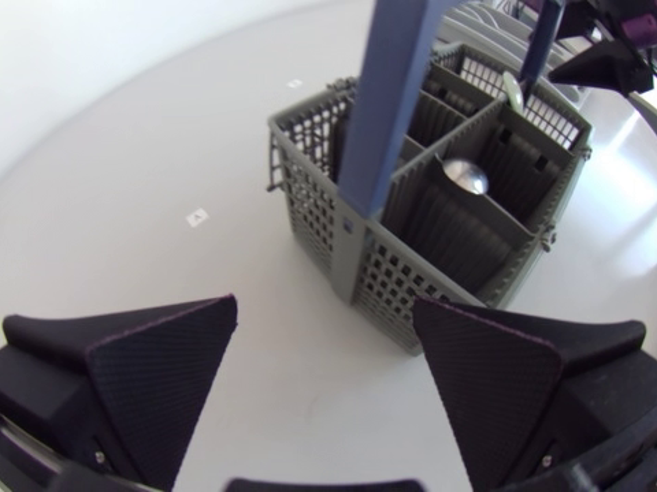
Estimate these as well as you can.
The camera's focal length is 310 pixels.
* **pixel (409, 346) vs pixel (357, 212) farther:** pixel (409, 346)
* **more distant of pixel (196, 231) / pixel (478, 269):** pixel (196, 231)
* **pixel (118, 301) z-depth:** 22cm
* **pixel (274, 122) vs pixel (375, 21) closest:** pixel (375, 21)
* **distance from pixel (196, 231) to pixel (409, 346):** 20cm
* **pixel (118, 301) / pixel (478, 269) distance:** 28cm
